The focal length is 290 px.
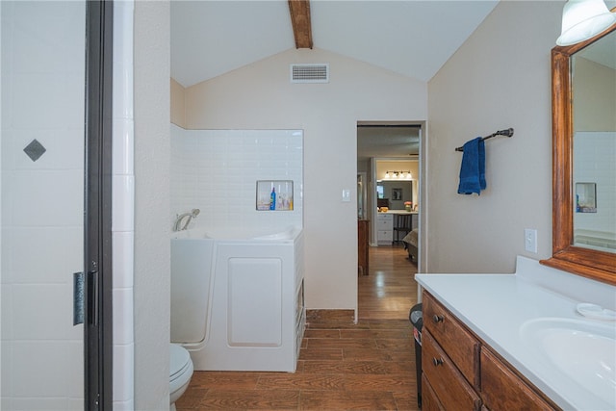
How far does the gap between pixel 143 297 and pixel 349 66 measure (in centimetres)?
275

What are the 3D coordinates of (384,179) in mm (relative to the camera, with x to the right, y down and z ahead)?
(2288, -777, 8688)

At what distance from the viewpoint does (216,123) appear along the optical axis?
9.36ft

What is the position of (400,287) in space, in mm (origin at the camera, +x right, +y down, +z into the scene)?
(1255, 1106, 3928)

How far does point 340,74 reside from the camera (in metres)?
2.81

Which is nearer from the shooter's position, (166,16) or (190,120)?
(166,16)

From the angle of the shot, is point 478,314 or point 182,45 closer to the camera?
point 478,314

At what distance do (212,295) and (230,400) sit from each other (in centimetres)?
66

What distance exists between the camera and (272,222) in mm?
2871

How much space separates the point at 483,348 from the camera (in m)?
0.85

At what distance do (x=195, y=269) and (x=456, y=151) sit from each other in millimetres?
2094

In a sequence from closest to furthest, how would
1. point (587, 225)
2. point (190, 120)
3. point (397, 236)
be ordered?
point (587, 225) → point (190, 120) → point (397, 236)

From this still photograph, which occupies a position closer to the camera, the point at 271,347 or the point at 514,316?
the point at 514,316

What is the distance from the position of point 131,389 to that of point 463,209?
82.9 inches

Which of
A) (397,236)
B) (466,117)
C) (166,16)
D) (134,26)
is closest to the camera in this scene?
(134,26)

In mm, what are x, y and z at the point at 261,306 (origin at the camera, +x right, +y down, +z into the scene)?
(-332, 719, 2066)

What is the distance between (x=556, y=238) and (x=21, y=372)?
1.75 m

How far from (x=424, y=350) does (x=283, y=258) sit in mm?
1066

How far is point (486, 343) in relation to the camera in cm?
83

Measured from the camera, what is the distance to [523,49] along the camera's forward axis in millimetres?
1438

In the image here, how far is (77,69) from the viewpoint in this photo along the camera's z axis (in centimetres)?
61

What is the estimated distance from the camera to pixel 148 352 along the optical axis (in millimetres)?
723

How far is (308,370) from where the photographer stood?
2.06 meters
